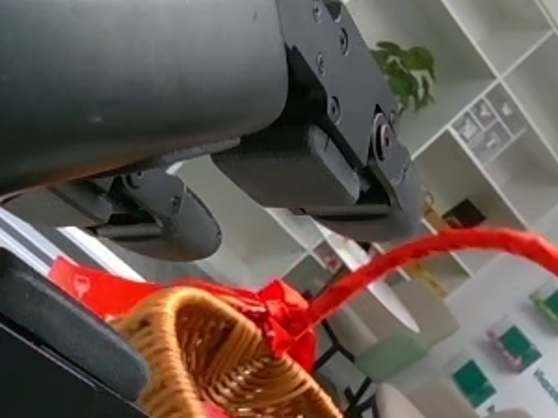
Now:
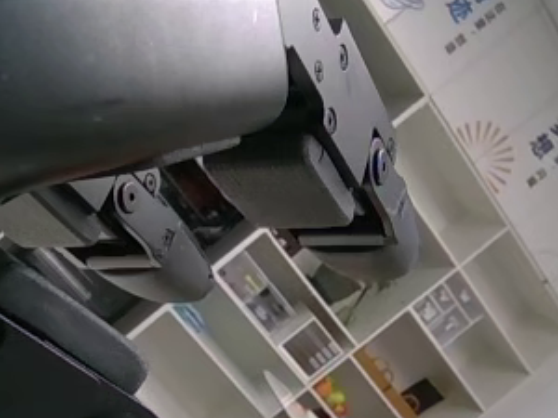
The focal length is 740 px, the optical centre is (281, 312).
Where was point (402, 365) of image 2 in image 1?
[442, 186]
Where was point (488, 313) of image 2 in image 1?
[531, 125]
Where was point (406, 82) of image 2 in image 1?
out of view
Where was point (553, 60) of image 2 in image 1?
out of view
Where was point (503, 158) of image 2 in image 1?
out of view
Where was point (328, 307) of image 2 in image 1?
hidden
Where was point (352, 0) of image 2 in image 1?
out of view
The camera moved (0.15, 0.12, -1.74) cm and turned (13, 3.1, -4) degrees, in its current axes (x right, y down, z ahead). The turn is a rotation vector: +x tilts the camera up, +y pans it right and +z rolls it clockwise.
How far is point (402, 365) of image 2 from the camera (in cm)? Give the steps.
Match in image 1: (442, 186)
Lens distortion: small
Corrected for the turn = (442, 186) rotated by (-13, -3.1, 4) degrees = (401, 365)
Disparity in x = 401 − 402 = -1 px, too small to triangulate
Depth ≈ 427.1 cm
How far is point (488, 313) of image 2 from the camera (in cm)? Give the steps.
Match in image 1: (531, 125)
Lens distortion: small
Corrected for the turn = (531, 125) rotated by (-13, -3.1, 4) degrees = (487, 314)
Disparity in x = 487 − 488 = -1 px, too small to triangulate
Depth ≈ 410.7 cm
